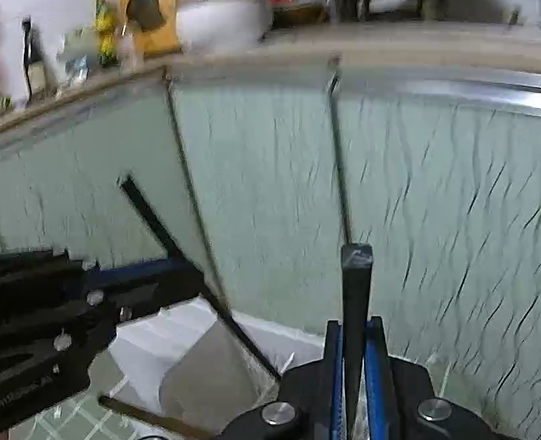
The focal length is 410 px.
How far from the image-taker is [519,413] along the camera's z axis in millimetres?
499

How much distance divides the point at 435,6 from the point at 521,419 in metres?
0.749

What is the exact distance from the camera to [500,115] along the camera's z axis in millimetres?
365

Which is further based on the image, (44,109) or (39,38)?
(39,38)

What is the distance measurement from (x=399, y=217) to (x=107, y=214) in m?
0.596

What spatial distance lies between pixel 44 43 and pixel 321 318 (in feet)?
3.774

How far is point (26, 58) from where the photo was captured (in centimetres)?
103.0

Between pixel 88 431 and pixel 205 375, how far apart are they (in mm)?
270

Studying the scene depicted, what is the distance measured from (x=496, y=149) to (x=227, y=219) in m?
0.598

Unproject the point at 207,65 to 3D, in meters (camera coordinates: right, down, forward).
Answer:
(-0.122, -0.277, 0.701)

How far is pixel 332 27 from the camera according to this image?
25.87 inches

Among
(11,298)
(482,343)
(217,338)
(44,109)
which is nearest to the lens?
(11,298)

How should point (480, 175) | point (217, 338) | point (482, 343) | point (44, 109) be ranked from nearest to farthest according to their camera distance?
point (217, 338), point (480, 175), point (482, 343), point (44, 109)

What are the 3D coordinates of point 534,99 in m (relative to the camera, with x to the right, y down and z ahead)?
(0.251, -0.123, 0.328)

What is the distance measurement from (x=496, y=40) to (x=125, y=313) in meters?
0.440

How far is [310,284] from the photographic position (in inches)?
29.78

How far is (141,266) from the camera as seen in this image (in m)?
0.176

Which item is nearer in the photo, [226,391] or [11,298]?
[11,298]

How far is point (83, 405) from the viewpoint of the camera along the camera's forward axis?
450 millimetres

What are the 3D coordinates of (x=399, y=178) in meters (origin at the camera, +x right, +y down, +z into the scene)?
(0.163, -0.054, 0.502)

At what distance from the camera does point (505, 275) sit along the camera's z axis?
0.437 meters

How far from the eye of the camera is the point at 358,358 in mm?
108

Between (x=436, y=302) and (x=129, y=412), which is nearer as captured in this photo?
(x=129, y=412)
